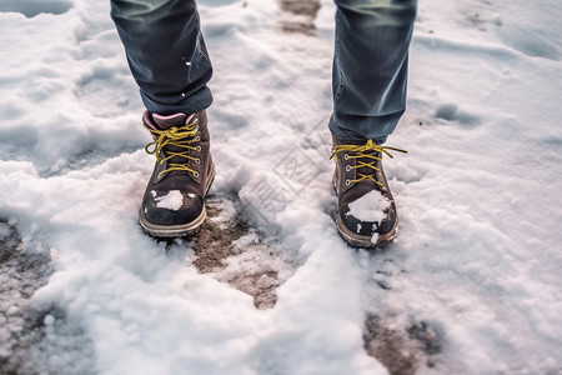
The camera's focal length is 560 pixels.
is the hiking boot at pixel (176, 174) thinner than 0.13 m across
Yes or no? yes
